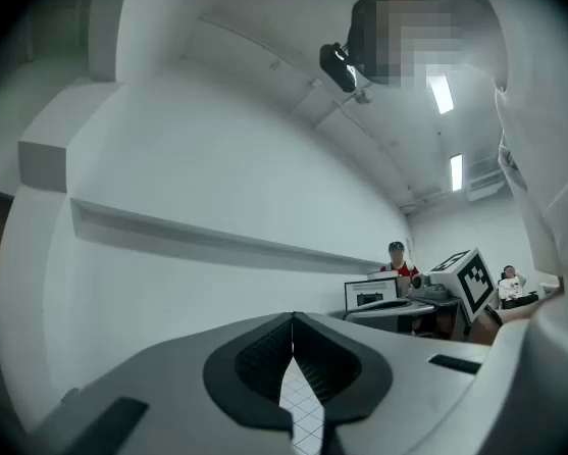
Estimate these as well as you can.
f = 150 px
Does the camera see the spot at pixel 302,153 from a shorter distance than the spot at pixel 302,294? No.
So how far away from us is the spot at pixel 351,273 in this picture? Approx. 1590 mm.
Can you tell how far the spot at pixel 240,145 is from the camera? Approx. 1038 mm.
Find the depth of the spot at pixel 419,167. Approx. 2345 mm.
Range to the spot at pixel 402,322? Approx. 117 mm.
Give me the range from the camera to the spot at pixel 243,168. Approx. 995 mm.
